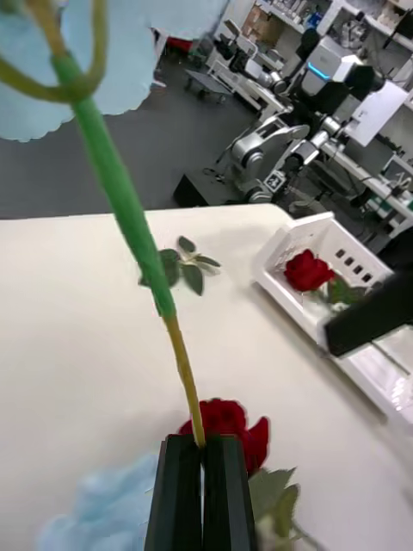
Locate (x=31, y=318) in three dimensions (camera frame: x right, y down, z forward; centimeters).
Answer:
(-17.6, 4.4, 34.1)

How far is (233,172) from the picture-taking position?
2.184 metres

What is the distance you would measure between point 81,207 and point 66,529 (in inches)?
68.35

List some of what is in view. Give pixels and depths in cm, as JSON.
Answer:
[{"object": "red flower", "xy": [307, 268], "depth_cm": 61.4}]

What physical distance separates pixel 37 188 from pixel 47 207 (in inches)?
5.63

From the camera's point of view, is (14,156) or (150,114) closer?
(14,156)

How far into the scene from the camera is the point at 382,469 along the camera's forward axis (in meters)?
0.444

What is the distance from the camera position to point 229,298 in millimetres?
537

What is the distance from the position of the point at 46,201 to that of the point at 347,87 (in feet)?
5.396

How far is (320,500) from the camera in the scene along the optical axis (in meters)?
0.364

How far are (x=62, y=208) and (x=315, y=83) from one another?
1.487 metres

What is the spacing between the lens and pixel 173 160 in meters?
2.796

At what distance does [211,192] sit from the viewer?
2.222m

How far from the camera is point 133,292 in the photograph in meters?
0.440

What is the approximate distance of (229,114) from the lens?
495.5cm

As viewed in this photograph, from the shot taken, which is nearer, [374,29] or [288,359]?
[288,359]

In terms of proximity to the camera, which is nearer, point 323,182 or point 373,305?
point 373,305

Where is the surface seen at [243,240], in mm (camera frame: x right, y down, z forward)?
(80, -73, 703)
